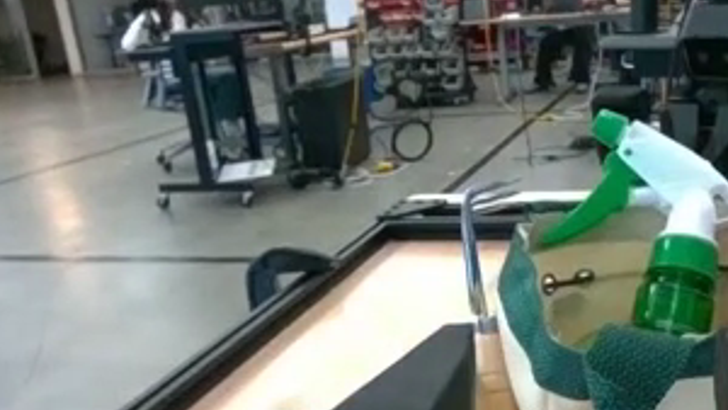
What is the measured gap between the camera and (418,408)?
0.257 ft

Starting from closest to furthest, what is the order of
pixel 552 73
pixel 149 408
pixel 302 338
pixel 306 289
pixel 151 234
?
pixel 149 408, pixel 302 338, pixel 306 289, pixel 151 234, pixel 552 73

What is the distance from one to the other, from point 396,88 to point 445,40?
0.409 meters

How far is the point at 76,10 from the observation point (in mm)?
5702

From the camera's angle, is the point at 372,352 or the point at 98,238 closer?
the point at 372,352

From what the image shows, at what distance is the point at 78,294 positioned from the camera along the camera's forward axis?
3056mm

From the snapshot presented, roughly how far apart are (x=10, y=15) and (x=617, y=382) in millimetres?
6289

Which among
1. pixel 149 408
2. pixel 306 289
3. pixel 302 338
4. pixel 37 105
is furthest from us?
pixel 37 105

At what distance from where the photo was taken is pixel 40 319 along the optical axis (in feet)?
9.546

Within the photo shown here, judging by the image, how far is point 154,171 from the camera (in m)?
4.413

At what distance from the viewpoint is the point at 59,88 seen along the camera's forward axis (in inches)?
236.72

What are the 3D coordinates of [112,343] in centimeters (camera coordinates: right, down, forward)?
(-75.5, 43.1, 262.3)

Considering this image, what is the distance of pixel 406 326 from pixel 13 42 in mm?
6046

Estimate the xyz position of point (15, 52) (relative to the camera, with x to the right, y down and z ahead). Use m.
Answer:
(-2.322, -1.042, 5.966)

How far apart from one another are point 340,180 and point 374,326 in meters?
3.230

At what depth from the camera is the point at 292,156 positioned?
12.928ft

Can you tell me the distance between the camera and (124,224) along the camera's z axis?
368.5 cm

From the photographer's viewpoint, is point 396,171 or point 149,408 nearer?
point 149,408

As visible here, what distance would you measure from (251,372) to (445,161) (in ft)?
10.828

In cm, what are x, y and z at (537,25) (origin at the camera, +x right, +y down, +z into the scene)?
(100.6, -104.1, 447.1)

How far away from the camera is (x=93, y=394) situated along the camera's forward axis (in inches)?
92.63

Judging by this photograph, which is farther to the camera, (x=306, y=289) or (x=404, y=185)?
(x=404, y=185)

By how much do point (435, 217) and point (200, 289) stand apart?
231.6cm
